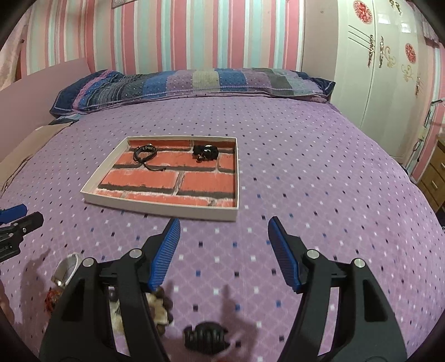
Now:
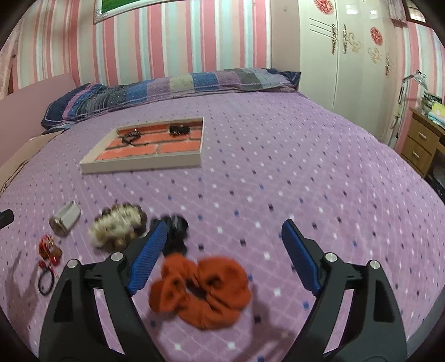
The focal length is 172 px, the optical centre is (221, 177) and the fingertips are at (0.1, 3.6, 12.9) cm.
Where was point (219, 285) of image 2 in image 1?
out of view
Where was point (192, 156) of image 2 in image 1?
[225, 211]
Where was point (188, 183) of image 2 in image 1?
[220, 250]
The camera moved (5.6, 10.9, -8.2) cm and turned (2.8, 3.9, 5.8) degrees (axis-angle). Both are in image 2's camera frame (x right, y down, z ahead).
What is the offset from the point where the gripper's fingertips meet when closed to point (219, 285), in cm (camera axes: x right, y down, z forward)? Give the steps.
In image 1: out of view, so can't triangulate
Depth by eye ~ 12.0 cm
Right of the camera ~ -0.2 cm
Down from the camera ~ 8.8 cm
Offset = (right, down, depth) - fingertips = (-0.2, 8.8, 12.0) - (0.1, 3.6, 12.9) = (-0.3, 5.2, -0.9) cm
Between the fingers? no
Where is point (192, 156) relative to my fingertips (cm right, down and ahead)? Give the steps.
In image 1: (225, 211)
Lens distortion: small
Without the rotation = (225, 211) rotated by (-2.8, -3.9, -5.8) degrees = (217, 220)
Disparity in y = 220 - 156 = 64 px
Pixels from centre = 220 - 177 = 43 px
Depth = (focal length * move down - pixels from centre * move ahead) / disparity = (172 * 10.9 - 43 * (-8.2)) / 64 = (1874.8 - (-352.6)) / 64 = 2227.4 / 64 = 34.8 cm
Right of the camera = (x - centre x) * depth / focal length = (192 - 221) * 34.8 / 172 = -5.9 cm
Down from the camera = (y - centre y) * depth / focal length = (156 - 177) * 34.8 / 172 = -4.2 cm
Offset = (right, down, depth) - fingertips = (-5.9, -4.2, 34.8) - (0.1, 3.6, 12.9) = (-6.0, -7.8, 21.9) cm
Between the fingers? no
